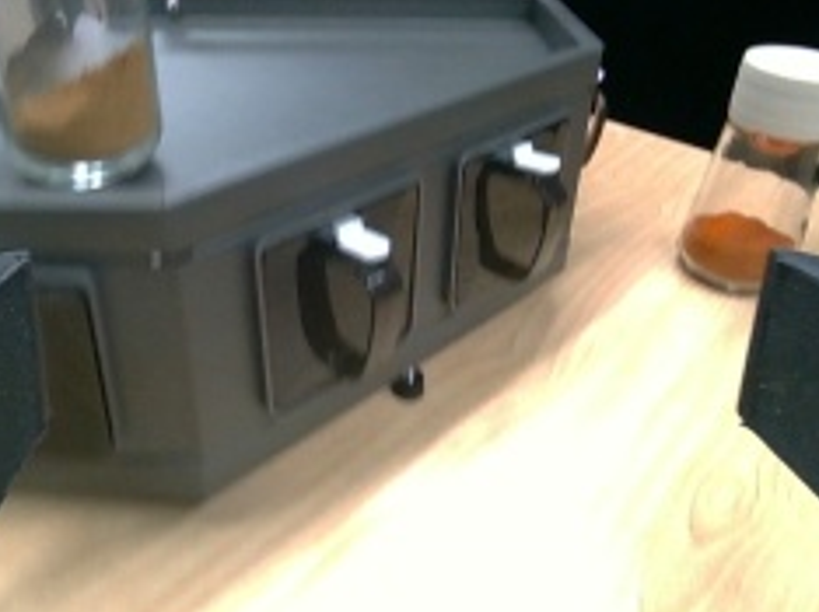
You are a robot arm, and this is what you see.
Q1. How long is the spice jar at (x=796, y=89) please, in inches?
A1. 5.1 inches.

